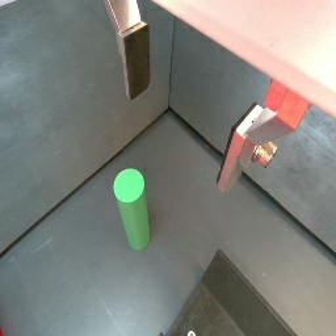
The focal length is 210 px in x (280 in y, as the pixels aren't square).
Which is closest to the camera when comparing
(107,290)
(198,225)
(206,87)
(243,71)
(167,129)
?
(107,290)

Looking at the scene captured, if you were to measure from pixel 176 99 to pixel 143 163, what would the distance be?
0.119 m

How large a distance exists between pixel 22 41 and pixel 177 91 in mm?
250

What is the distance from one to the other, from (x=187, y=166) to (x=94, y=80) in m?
0.185

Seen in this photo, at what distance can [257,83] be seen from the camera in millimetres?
314

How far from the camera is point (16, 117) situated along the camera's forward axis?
11.04 inches

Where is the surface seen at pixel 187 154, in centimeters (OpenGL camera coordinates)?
(4.1, 2.0, -36.6)

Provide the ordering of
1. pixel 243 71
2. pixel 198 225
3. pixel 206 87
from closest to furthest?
pixel 198 225
pixel 243 71
pixel 206 87

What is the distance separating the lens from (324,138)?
27.6cm

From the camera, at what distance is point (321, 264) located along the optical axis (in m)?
0.277

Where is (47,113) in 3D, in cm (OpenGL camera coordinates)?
(-17.0, 6.2, -29.9)

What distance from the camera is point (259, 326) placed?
0.739 feet

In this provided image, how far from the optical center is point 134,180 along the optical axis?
0.220 m

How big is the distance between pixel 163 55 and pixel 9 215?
319mm

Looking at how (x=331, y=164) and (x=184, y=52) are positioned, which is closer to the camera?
(x=331, y=164)

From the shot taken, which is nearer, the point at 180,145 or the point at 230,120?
the point at 230,120

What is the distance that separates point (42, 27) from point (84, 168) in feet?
0.535

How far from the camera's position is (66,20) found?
12.11 inches

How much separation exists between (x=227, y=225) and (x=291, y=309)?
107mm

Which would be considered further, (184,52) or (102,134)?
(184,52)

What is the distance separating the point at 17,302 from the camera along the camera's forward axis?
0.843ft

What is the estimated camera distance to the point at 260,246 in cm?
28.9

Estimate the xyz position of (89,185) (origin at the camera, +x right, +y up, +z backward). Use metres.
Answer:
(-0.121, -0.020, -0.336)
